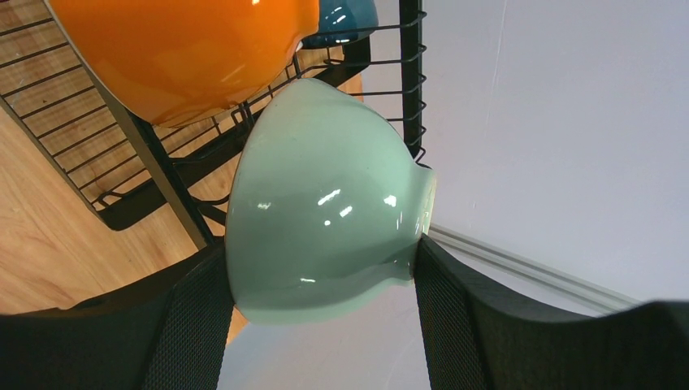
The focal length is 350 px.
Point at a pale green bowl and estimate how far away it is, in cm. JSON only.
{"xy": [333, 191], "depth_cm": 12.2}
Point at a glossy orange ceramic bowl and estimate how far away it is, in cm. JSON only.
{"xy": [183, 57], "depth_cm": 9.9}
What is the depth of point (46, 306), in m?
0.337
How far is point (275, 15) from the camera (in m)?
0.105
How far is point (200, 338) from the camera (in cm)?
10.1
